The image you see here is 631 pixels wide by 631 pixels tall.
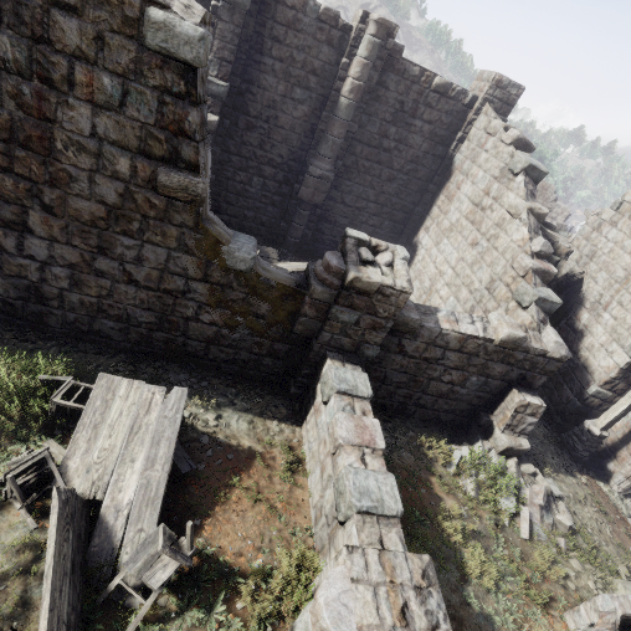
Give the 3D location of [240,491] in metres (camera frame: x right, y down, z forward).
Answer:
(-1.26, 2.95, 6.51)

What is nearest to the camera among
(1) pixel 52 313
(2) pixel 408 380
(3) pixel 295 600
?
(3) pixel 295 600

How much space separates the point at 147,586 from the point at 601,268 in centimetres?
1592

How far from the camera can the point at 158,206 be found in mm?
6659

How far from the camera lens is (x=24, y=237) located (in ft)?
22.2

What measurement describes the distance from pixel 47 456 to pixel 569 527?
33.5ft

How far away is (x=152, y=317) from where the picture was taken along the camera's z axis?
310 inches

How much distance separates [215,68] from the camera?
41.2 ft

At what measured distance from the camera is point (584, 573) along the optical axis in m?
7.95

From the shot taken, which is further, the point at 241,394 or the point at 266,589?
the point at 241,394

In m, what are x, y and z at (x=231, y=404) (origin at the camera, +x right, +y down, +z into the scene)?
(-1.74, 1.85, 8.16)

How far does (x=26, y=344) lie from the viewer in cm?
745

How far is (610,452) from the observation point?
12.3 metres

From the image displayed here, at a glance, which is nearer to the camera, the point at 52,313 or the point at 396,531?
the point at 396,531

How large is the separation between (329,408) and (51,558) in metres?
4.40

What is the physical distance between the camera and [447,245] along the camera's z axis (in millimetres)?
14073

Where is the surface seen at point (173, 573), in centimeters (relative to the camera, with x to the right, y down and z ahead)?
(-172, 311, 465)

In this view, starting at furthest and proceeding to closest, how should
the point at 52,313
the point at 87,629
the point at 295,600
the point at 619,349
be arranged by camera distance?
1. the point at 619,349
2. the point at 52,313
3. the point at 295,600
4. the point at 87,629

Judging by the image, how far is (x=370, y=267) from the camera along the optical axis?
795cm

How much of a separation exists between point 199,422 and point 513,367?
7.20 m

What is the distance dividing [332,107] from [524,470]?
1285 cm

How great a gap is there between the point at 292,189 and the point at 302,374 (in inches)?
377

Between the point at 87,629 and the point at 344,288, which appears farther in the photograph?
the point at 344,288
